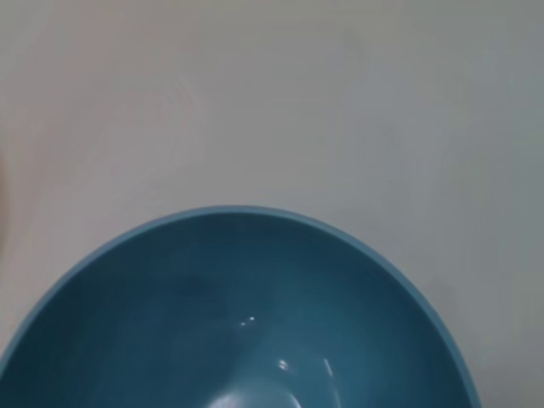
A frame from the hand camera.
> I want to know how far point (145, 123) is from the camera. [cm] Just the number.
29.4
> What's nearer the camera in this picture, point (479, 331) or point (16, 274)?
point (479, 331)
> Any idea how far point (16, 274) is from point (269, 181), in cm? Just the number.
13.5
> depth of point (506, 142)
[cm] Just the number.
26.2
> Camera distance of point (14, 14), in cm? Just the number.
34.8
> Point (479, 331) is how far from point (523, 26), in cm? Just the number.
17.9
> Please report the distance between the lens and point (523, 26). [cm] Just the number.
29.5
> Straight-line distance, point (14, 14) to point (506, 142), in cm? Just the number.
31.9
